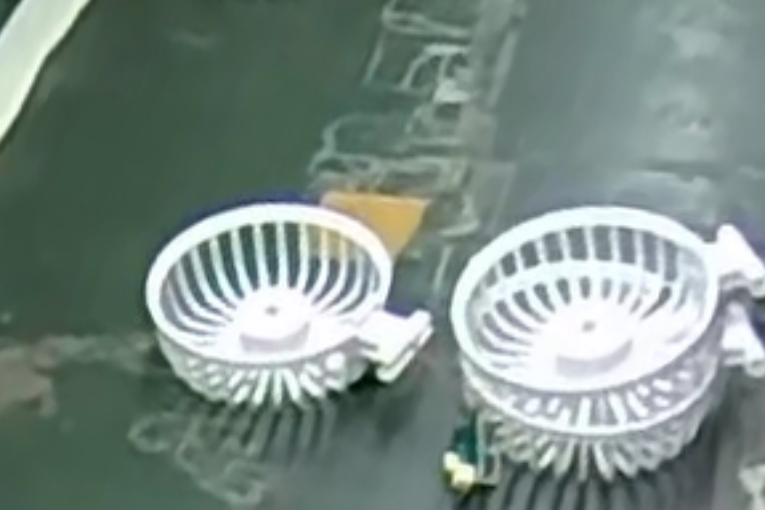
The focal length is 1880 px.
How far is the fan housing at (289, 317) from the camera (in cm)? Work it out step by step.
Opposite edges: (146, 312), (427, 312)
Actual size ≈ 10.8 cm
Size in pixels = 427 - 146 = 281 px
Depth = focal length * actual size / size in pixels = 1880 * 10.8 / 281 = 72.3 cm
